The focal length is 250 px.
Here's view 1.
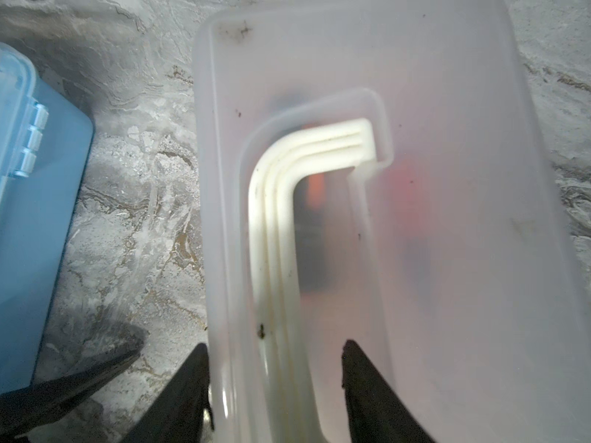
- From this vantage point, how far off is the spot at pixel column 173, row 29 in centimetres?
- 24.2 cm
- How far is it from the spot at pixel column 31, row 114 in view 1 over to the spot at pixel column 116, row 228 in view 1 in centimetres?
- 9.7 cm
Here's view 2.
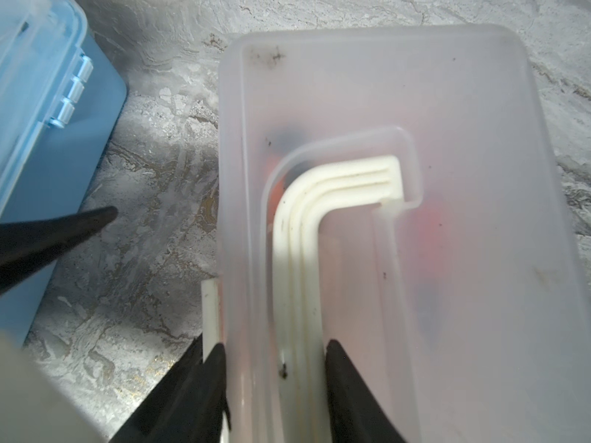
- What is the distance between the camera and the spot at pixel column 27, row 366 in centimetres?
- 18.0 cm
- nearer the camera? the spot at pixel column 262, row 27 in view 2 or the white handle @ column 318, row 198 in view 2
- the white handle @ column 318, row 198 in view 2
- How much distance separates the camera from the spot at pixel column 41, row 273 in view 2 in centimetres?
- 18.4 cm
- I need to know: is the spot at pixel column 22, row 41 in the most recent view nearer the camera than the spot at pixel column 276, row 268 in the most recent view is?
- no
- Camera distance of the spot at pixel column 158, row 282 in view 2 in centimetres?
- 20.1 cm
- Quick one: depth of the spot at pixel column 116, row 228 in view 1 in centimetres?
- 21.6 cm
